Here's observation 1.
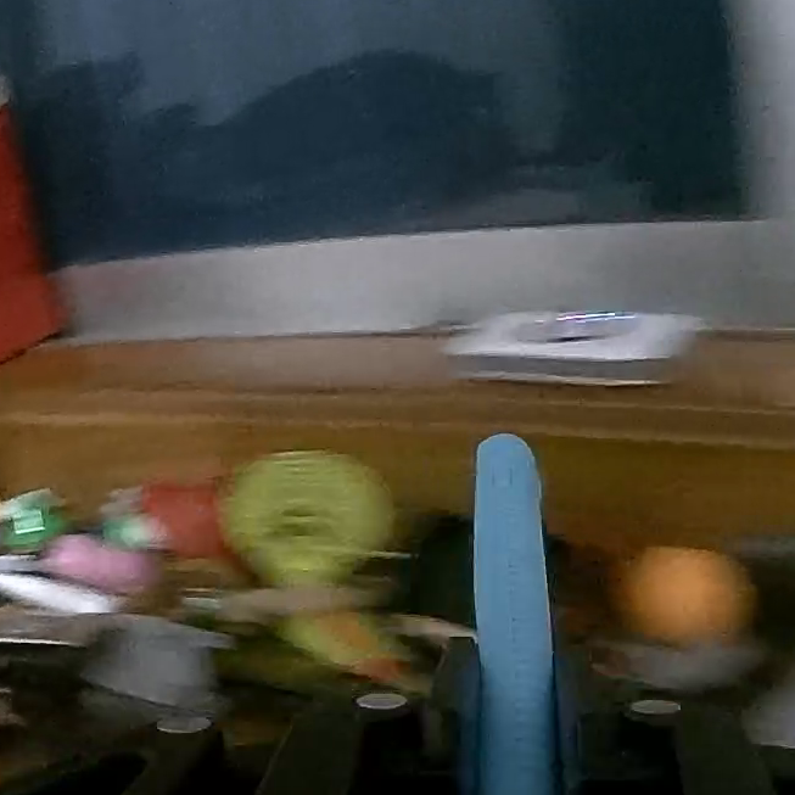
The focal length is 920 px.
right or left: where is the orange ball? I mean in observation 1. right
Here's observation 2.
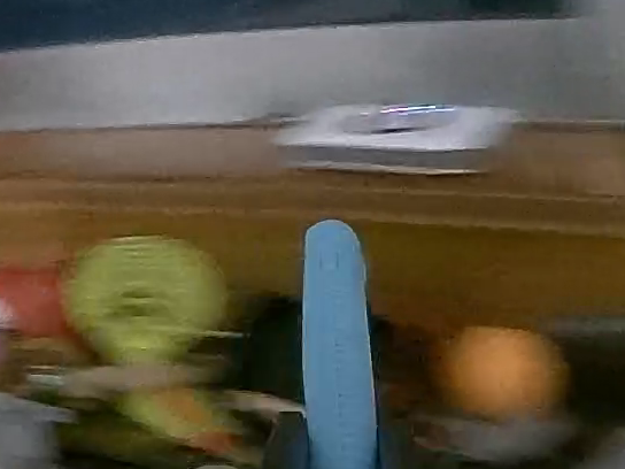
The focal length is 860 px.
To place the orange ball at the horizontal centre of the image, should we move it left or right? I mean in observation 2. left
